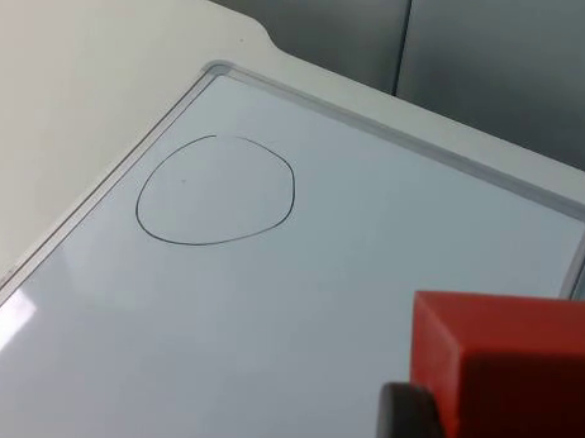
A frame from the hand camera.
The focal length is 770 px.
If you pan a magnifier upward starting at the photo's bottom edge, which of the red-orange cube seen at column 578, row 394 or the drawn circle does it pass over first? the red-orange cube
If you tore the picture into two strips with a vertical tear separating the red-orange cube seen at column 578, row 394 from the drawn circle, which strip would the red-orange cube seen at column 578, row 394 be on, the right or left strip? right
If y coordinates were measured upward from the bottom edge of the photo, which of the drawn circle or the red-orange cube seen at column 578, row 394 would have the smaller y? the red-orange cube
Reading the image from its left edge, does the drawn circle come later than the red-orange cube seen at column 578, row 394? no
